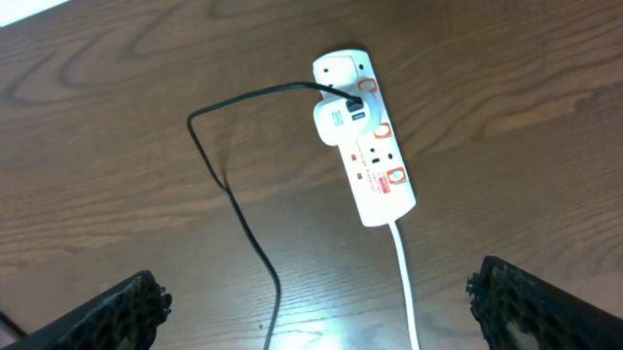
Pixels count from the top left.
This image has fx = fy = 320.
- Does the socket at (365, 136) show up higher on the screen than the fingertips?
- Yes.
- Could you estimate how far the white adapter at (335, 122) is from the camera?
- 0.335 metres.
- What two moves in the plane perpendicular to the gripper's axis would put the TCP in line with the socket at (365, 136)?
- 0.063 metres to the right and 0.041 metres down.
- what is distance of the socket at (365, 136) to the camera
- 0.363 metres.
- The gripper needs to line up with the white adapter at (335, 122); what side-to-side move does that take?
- 0.027 metres to the right.
